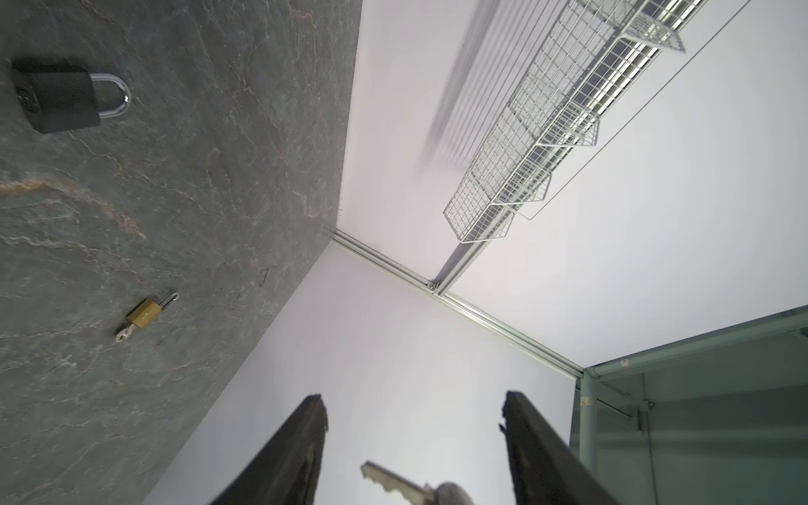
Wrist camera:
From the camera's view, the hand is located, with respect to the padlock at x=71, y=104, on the right.
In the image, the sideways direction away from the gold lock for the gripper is right.
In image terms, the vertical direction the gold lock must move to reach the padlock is up.
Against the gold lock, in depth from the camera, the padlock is closer.
